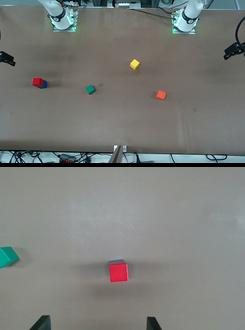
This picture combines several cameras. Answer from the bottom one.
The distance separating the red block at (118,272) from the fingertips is 0.292 m.
